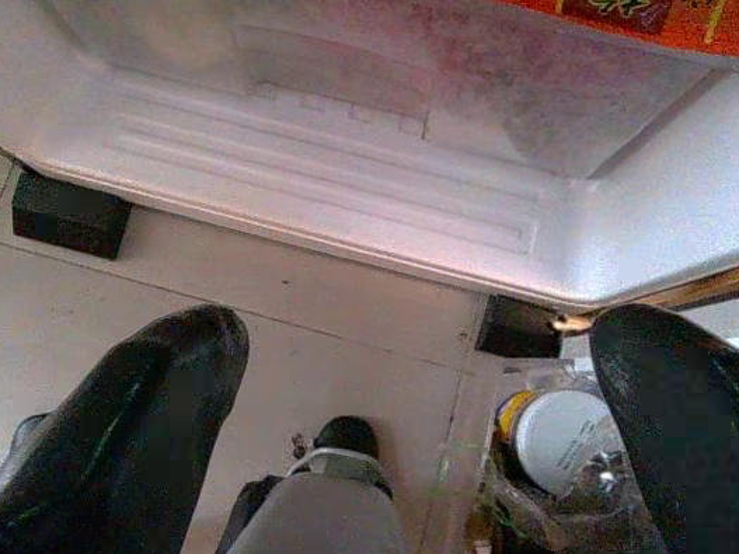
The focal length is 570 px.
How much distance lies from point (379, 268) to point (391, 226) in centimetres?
9.2

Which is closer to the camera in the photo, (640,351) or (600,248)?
(640,351)

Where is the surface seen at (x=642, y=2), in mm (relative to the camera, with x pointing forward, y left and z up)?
(249, -121, 122)

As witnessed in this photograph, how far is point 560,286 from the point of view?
21.06 inches

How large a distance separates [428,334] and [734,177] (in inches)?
13.54

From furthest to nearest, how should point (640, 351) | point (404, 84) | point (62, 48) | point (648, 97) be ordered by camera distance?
1. point (62, 48)
2. point (404, 84)
3. point (648, 97)
4. point (640, 351)

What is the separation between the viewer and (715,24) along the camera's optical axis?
0.244 metres

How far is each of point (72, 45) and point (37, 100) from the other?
0.202ft

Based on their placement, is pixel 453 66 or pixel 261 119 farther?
pixel 261 119

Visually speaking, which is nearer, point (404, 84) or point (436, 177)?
point (404, 84)

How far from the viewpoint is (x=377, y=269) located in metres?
0.627

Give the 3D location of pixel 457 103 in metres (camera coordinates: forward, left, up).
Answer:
(0.465, -0.073, 0.143)

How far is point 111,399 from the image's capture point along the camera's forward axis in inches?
2.67

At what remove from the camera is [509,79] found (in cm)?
40.9

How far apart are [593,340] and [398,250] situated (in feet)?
1.433

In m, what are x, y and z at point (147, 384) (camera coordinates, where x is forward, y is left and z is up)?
(0.070, 0.027, -0.013)

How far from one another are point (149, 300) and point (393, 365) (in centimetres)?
27.7

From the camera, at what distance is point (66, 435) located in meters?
0.064

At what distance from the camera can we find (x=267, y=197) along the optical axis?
54.9cm

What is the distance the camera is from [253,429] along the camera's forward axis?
610mm

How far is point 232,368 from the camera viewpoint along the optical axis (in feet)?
0.332

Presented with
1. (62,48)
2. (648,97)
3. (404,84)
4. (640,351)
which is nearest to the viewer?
(640,351)

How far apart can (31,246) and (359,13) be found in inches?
18.74
